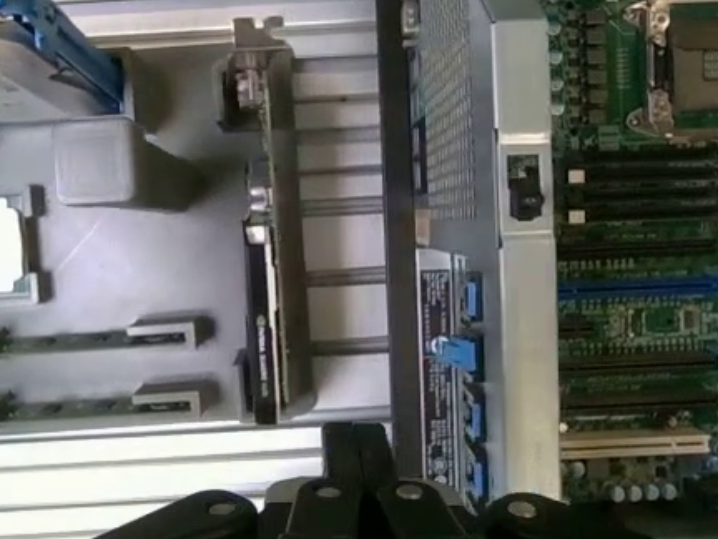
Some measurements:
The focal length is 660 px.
Operator: i need the depth for the spot at pixel (391, 428)
(in inches) Roughly is fine. Reply in plain English.
Robot: About 14 inches from the camera.
Operator: Quick one: depth of the tray seen at (158, 258)? (in inches) Roughly is fine. Reply in plain English.
Robot: The depth is 14 inches.
Operator: Let me know the depth of the spot at pixel (401, 197). (in inches) Roughly is fine. Reply in plain English.
Robot: Somewhere near 14 inches.
Operator: Is the ram seen at (67, 340) more distant from the camera than 6 inches? (yes/no)
Robot: Yes
Operator: The spot at pixel (682, 316) is how far from the camera? (in inches) Roughly is fine. Reply in plain English.
Robot: Its depth is about 14 inches.
